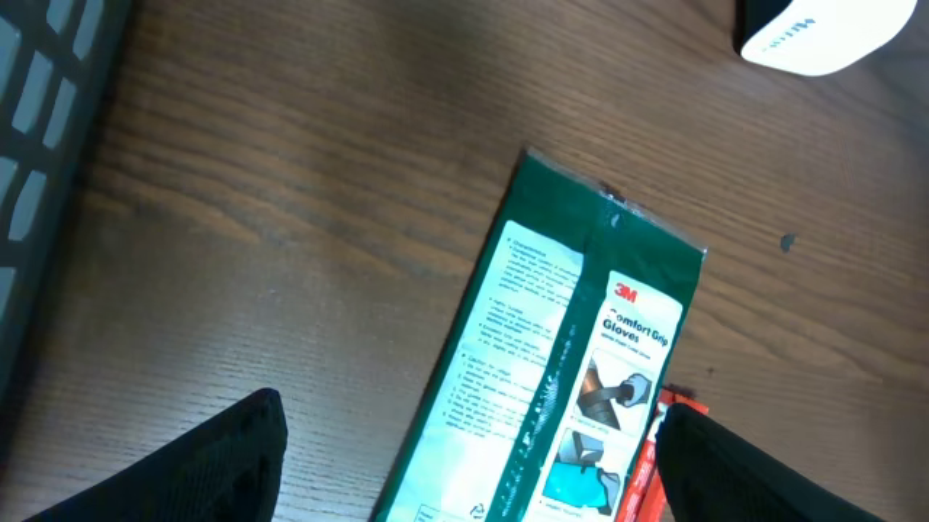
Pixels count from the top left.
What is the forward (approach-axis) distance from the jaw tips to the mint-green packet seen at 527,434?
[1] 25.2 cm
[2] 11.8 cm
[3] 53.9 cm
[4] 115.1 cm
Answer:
[2]
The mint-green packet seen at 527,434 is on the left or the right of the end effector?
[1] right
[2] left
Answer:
[1]
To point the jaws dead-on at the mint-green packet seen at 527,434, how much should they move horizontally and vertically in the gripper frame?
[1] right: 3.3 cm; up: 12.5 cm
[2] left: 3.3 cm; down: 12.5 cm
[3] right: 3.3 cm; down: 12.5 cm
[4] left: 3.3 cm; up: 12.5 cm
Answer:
[3]
